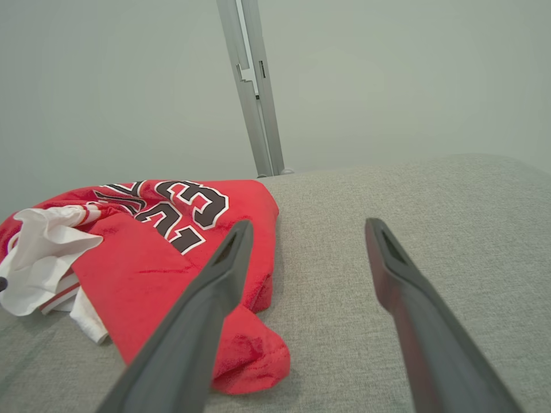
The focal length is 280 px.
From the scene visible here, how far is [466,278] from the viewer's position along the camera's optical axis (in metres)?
0.213

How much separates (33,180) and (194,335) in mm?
979

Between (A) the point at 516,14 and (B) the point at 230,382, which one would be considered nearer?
(B) the point at 230,382

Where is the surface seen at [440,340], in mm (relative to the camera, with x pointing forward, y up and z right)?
(61, -30, 37)

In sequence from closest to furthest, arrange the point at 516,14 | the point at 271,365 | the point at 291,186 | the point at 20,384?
1. the point at 271,365
2. the point at 20,384
3. the point at 291,186
4. the point at 516,14

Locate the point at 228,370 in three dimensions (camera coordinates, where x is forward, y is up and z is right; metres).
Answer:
(0.168, -0.097, -0.027)

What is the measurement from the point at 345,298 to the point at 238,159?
1.872 ft

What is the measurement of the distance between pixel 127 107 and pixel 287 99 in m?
0.373

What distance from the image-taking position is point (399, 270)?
0.079 m

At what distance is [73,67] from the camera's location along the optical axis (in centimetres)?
64.1

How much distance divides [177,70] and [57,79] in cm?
27.8

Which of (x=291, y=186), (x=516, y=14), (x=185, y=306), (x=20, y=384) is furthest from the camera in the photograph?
(x=516, y=14)

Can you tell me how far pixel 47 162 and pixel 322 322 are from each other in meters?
0.867

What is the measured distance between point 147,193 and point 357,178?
0.262m

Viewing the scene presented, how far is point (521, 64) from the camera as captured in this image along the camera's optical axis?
567 millimetres

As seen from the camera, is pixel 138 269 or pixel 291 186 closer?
pixel 138 269

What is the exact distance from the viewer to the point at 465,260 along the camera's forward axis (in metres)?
0.229

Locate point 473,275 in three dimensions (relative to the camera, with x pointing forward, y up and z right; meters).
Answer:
(0.215, -0.056, 0.160)

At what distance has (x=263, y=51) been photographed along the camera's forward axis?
60.5 centimetres

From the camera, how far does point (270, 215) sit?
26.8cm

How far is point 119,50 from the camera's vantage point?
24.31 inches

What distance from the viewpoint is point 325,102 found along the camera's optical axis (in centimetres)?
65.0
